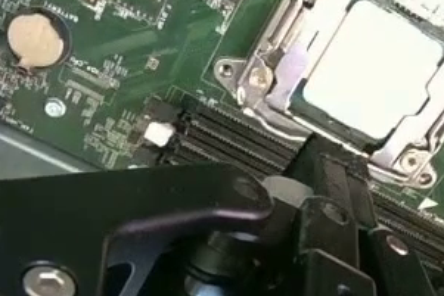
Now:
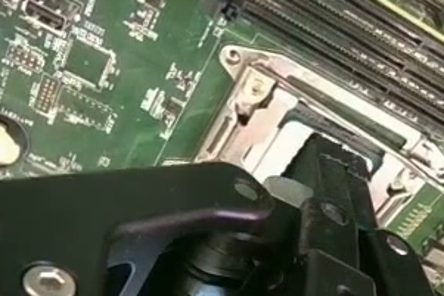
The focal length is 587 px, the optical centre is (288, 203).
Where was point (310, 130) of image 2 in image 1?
[380, 11]
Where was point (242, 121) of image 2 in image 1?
[308, 4]
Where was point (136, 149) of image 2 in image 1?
[188, 47]
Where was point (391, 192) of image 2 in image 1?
out of view
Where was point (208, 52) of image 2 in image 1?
out of view
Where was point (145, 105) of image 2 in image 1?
out of view
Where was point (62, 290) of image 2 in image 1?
on the gripper
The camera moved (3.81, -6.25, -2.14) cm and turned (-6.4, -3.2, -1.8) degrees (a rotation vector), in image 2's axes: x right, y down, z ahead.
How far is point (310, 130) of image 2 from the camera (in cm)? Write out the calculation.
Match in image 1: (380, 11)
Lens distortion: small
Without the rotation = (380, 11) rotated by (6.4, 3.2, 1.8) degrees = (426, -64)
Parallax in y = -64 - 130 = -194 px
Pixels from centre = -64 - 203 = -267 px
Depth = (focal length * move down - pixels from centre * move ahead) / parallax = (587 * (-6.25) - (-267) * (-2.14)) / (-194) = (-3668.75 - 571.38) / (-194) = -4240.13 / (-194) = 21.9 cm
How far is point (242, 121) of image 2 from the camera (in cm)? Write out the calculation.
Match in image 1: (308, 4)
Lens distortion: small
Without the rotation = (308, 4) rotated by (6.4, 3.2, 1.8) degrees = (350, -72)
Parallax in y = -72 - 121 = -193 px
Pixels from centre = -72 - 203 = -275 px
Depth = (focal length * move down - pixels from centre * move ahead) / parallax = (587 * (-6.25) - (-275) * (-2.14)) / (-193) = (-3668.75 - 588.5) / (-193) = -4257.25 / (-193) = 22.1 cm
